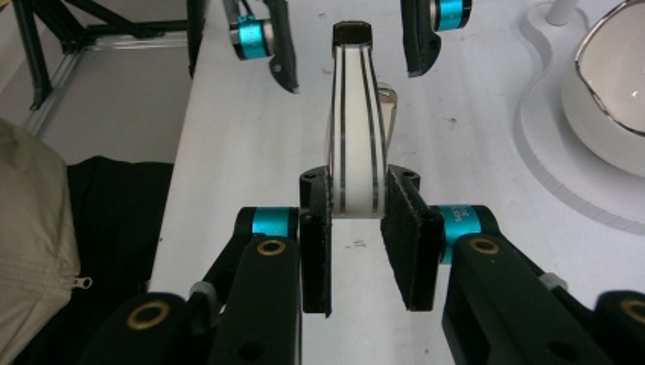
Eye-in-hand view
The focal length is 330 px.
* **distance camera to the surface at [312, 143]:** 30 centimetres
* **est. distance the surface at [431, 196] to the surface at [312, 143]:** 11 centimetres
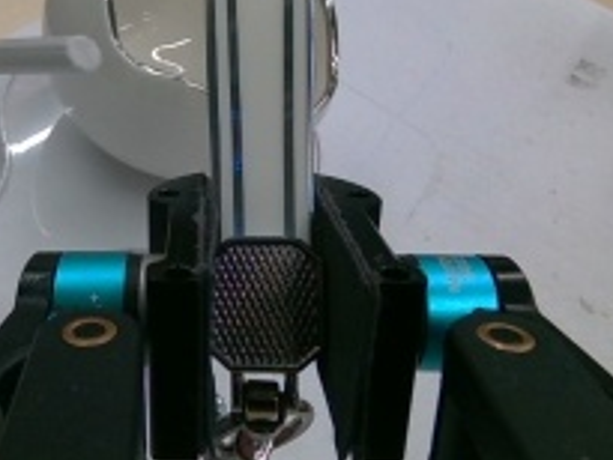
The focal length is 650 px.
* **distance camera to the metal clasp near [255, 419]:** 9 centimetres
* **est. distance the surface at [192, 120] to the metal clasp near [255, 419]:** 17 centimetres
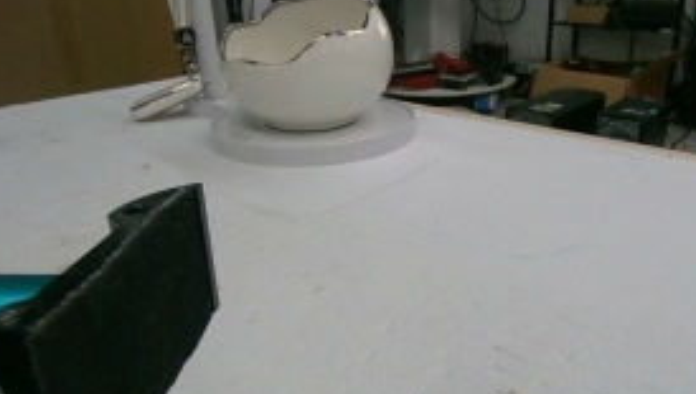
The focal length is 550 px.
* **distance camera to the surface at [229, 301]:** 25 centimetres
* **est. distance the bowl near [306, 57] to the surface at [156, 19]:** 171 centimetres
